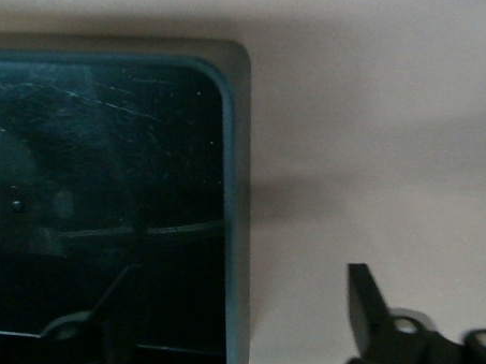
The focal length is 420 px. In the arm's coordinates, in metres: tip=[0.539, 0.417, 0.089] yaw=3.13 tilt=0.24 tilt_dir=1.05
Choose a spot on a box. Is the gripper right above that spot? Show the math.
Box: at (234, 221)
Where the gripper would land: (273, 179)
Offset right in the picture ≈ -0.006 m
Offset up in the picture ≈ 0.020 m (measured in the arm's xy plane; from this camera angle, the point appears below the landing spot)
Picture right, in the arm's axes = (cos(yaw), sin(yaw)) = (cos(3.13), sin(3.13)) = (-1.000, 0.012)
Picture up, in the arm's axes = (-sin(yaw), cos(yaw)) = (-0.012, -1.000)
Move = offset right * picture right + offset up * picture up = -0.006 * (-1.000, 0.012) + 0.020 * (-0.012, -1.000) = (0.006, -0.020) m
Goal = tip + move = (0.539, 0.417) + (0.006, -0.020) = (0.545, 0.397) m
Length of the move = sqrt(0.006^2 + (-0.020)^2) = 0.021 m
Lined up (within 0.02 m)? 0.021 >= 0.02, so no
